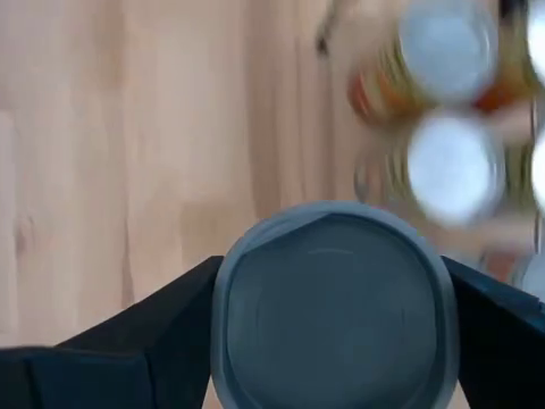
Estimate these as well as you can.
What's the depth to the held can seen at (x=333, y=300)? Approx. 0.089 metres
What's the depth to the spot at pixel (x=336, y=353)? Approx. 0.087 metres
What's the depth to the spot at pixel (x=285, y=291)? Approx. 0.090 metres
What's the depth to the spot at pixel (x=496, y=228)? Approx. 0.336 metres
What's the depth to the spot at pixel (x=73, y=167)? Approx. 0.339 metres
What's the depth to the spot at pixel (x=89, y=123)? Approx. 0.341 metres
